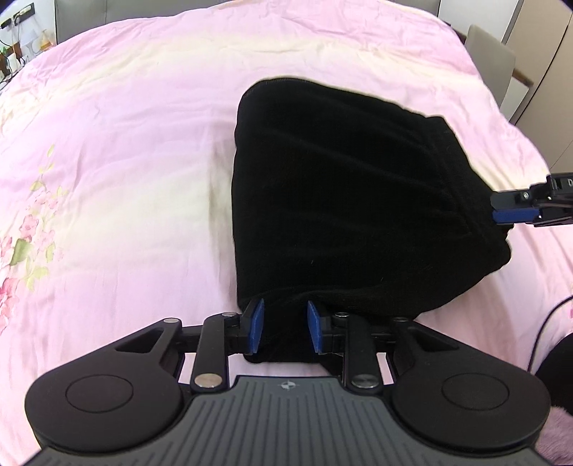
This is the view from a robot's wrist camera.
<question>The surface at [104, 262] is how far from the surface at [335, 69]? A rough figure will do.</question>
<answer>~20 inches</answer>
<question>Which of the surface at [257, 421] and the surface at [141, 158] is at the front, depth-wise?</question>
<answer>the surface at [257, 421]</answer>
<question>Please compare the surface at [161, 142] and the surface at [104, 262] and say which is nearer to the camera.</question>
<answer>the surface at [104, 262]</answer>
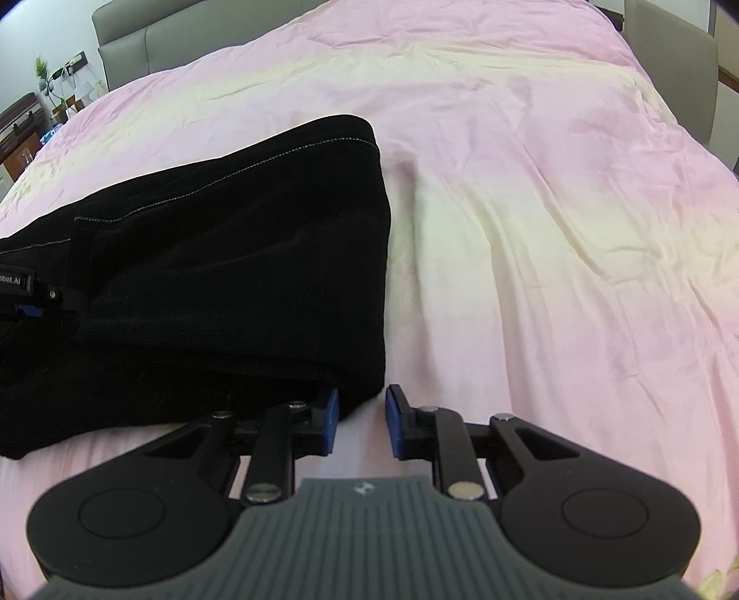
<question>The surface at [298, 42] is how far from the surface at [618, 282]? A rough figure will do.</question>
<answer>~30 inches</answer>
<question>Which of the surface at [441, 336] and the surface at [298, 42] is at the front, depth-wise?</question>
<answer>the surface at [441, 336]</answer>
<question>Please compare the surface at [245, 387] and the surface at [618, 282] and say which is nearer to the camera.</question>
<answer>the surface at [245, 387]</answer>
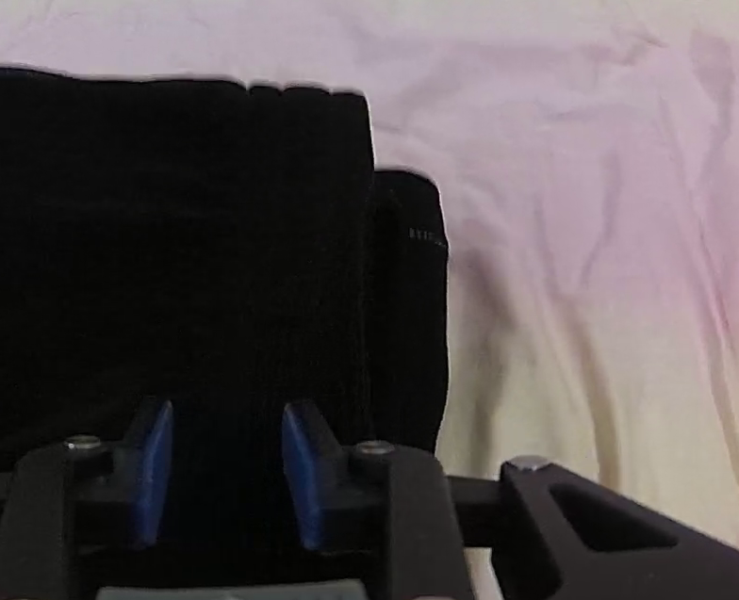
<question>The surface at [721, 133] is how far from the surface at [39, 509]? A rough figure will do.</question>
<answer>~18 inches</answer>
<question>Which of the surface at [23, 19] and the surface at [721, 133] is at the front, depth-wise?</question>
<answer>the surface at [721, 133]</answer>
<question>Please compare the surface at [678, 84] and the surface at [595, 298] and say which is nearer to the camera.</question>
<answer>the surface at [595, 298]</answer>
